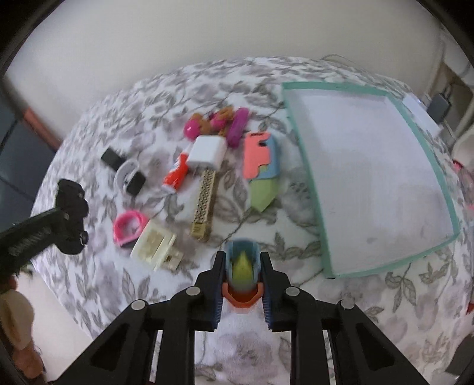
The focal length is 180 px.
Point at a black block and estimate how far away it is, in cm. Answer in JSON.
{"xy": [111, 157], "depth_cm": 24.1}
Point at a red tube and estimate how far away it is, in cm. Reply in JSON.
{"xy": [176, 176], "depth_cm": 21.8}
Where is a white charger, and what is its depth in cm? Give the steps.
Location: (207, 152)
Edge pixels: (190, 150), (225, 154)
Size in pixels = sqrt((225 - 190)^2 + (154 - 150)^2) = 35 px
True size: about 4.5 cm
Depth = focal length * true size / size in pixels = 180 * 4.5 / 35 = 23.1 cm
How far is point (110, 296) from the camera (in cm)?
18.8
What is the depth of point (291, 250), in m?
0.178
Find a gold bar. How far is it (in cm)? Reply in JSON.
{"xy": [204, 204], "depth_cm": 19.4}
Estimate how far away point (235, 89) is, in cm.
29.9
